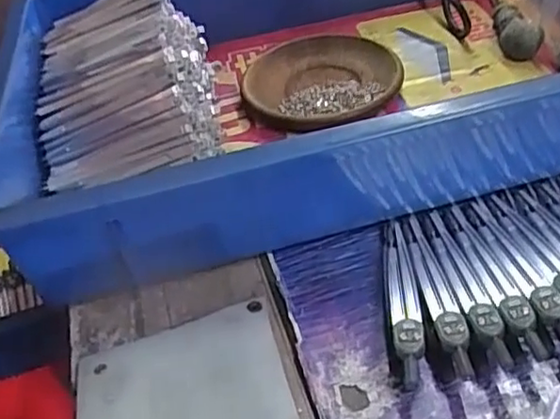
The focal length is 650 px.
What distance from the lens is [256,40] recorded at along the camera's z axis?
1.736ft

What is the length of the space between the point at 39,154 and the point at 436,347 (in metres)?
0.261

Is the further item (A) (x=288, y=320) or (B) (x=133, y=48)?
(B) (x=133, y=48)

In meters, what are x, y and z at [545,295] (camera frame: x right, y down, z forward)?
(0.122, 0.040, 0.290)

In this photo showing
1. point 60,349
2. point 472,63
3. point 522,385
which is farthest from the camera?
point 60,349

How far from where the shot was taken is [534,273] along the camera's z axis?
305 mm

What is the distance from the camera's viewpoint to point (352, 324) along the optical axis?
32.2cm

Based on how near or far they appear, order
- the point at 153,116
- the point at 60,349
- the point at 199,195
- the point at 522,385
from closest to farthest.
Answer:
the point at 522,385 → the point at 199,195 → the point at 153,116 → the point at 60,349

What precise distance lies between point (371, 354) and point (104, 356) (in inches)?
5.06

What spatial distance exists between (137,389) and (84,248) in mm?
72

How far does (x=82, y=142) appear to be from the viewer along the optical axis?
397 mm

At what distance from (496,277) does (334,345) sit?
86 millimetres

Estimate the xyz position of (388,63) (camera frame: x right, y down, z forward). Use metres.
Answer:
(0.079, -0.106, 0.459)

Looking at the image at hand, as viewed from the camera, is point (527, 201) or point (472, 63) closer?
point (527, 201)

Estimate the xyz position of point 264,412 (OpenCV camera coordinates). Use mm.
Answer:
(-6, 88, 286)

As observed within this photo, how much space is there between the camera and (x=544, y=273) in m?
0.304

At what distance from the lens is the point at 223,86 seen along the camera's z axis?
19.66 inches

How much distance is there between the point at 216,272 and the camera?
0.363 m

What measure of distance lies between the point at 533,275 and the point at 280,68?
0.880 ft

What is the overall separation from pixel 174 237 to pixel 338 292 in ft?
0.292

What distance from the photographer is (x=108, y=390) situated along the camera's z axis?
308 millimetres

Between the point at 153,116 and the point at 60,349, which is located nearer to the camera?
the point at 153,116

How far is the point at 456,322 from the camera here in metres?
0.286
